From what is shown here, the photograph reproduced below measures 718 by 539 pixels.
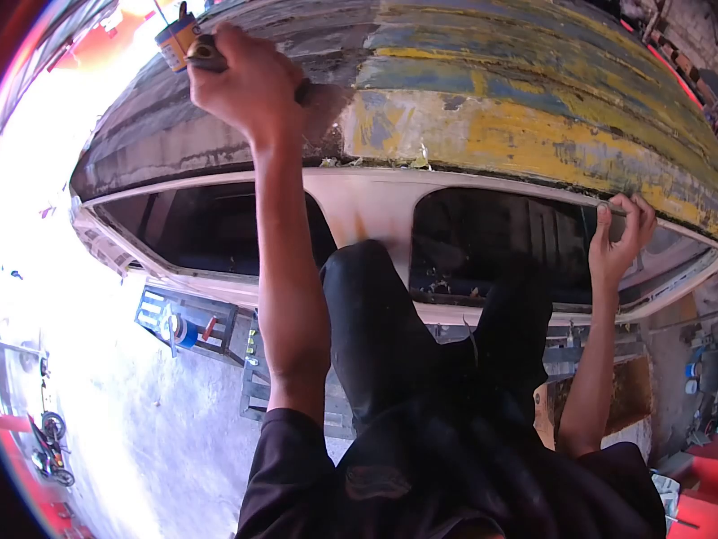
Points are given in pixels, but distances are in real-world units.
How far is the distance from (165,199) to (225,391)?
66.69 inches

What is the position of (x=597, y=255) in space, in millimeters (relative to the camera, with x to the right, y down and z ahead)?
(308, -20, 261)

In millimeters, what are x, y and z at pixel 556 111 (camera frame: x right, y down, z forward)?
(223, -188, 220)

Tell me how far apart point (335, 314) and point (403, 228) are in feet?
0.555

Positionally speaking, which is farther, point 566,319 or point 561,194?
point 566,319

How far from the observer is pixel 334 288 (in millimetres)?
430

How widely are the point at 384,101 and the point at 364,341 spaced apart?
327 millimetres

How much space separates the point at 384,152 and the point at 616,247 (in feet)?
1.058

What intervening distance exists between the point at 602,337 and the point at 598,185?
210 millimetres

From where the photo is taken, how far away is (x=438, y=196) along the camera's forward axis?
953mm

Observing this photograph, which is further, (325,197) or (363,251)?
(363,251)

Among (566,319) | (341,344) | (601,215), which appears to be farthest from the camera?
(566,319)

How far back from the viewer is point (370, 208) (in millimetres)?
388

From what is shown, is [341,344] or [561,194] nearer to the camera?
[561,194]

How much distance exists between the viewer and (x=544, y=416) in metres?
0.578

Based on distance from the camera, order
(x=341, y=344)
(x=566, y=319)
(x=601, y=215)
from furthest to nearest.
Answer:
(x=566, y=319), (x=341, y=344), (x=601, y=215)

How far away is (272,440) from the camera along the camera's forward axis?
0.224 m

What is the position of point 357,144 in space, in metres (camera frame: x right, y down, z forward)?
(-0.004, -0.143, 0.296)

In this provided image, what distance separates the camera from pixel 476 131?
25.8 cm

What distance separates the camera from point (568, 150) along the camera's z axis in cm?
23.5

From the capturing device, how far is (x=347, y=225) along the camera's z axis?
1.449 feet

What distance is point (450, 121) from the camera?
26.0cm

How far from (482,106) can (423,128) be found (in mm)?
71
